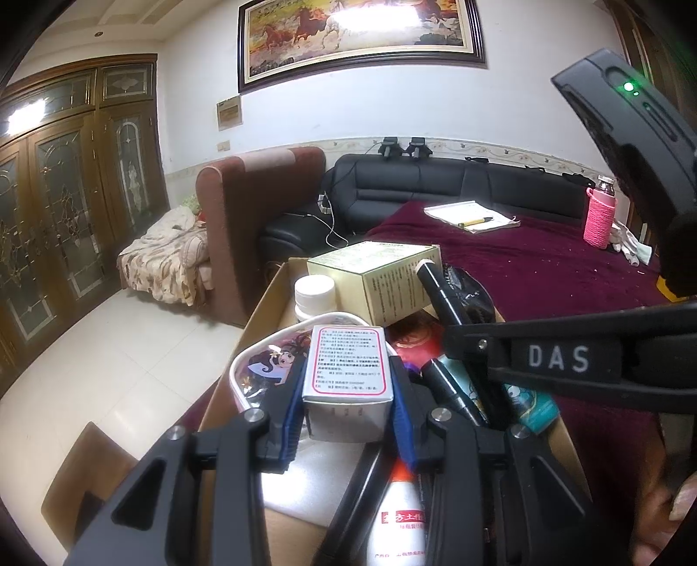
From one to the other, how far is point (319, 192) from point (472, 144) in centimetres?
106.6

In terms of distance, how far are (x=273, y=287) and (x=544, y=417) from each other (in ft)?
0.792

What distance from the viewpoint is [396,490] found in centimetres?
10.2

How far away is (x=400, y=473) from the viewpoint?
0.111 meters

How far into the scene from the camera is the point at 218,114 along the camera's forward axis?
184.9 centimetres

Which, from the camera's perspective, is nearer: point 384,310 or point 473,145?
point 384,310

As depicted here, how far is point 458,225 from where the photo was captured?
0.527 m

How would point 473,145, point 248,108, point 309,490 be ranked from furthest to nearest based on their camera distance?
point 248,108
point 473,145
point 309,490

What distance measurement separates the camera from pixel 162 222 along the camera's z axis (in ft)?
6.593

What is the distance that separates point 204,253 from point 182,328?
58.9 cm

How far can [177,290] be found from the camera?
57.27 inches

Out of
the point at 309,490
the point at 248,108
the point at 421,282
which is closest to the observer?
the point at 309,490

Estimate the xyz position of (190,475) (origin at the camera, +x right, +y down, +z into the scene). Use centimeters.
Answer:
(-4.3, 5.0, 5.2)

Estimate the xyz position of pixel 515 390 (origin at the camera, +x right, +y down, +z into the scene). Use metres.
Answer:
(0.095, 0.055, 0.123)

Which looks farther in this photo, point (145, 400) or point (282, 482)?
point (145, 400)

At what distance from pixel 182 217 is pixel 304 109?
1.490m

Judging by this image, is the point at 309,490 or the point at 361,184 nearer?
the point at 309,490

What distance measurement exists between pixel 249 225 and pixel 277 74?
1400mm

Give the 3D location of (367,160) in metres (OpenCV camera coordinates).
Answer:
(0.120, -0.825, 1.515)

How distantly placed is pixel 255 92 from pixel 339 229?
1.478 meters

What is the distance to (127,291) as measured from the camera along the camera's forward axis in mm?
1981

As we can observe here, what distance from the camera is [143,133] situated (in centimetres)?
189.4

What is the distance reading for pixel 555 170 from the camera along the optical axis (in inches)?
48.24
